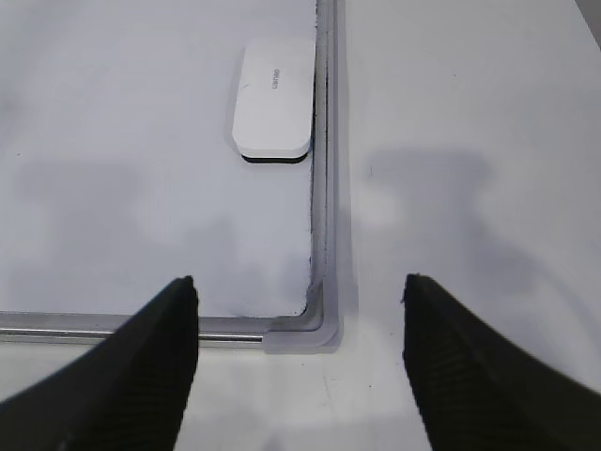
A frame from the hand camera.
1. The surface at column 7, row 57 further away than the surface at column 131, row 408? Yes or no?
yes
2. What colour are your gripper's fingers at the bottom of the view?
My gripper's fingers are black.
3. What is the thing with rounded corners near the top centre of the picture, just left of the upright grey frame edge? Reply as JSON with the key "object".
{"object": "white rounded rectangular block, possibly an eraser"}
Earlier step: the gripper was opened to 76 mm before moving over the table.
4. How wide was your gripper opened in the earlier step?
76 mm
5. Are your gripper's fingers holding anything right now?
No, there is nothing held between my gripper's fingers.
